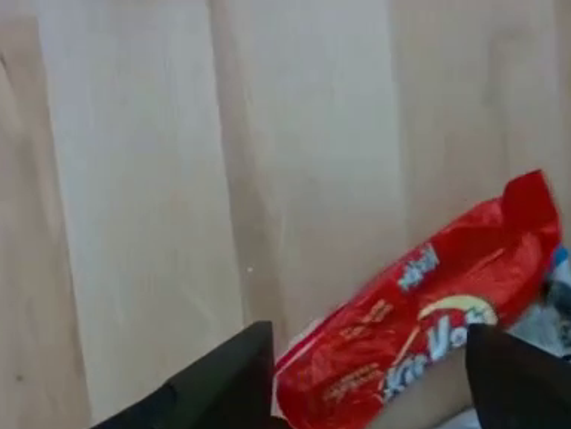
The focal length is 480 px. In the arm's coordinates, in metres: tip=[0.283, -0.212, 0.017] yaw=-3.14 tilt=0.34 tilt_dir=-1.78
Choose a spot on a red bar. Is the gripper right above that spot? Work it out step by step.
Red bar: at (421, 344)
Spot straight below the gripper: (368, 338)
Gap right in the image ≈ 0.012 m
Gap up in the image ≈ -0.001 m
Image right, in the arm's axes = (cos(yaw), sin(yaw)) = (cos(-3.14), sin(-3.14)) = (-1.000, -0.002)
Image up, in the arm's axes = (-sin(yaw), cos(yaw)) = (0.002, -1.000)
Move = gap right × image right + gap up × image up = 0.012 × (-1.000, -0.002) + (-0.001) × (0.002, -1.000) = (-0.012, 0.001) m
New position = tip + move = (0.283, -0.212) + (-0.012, 0.001) = (0.271, -0.211) m
Length of the move = √((-0.012)² + 0.001²) = 0.012 m
Lined up (within 0.02 m)? 0.012 < 0.02, so yes
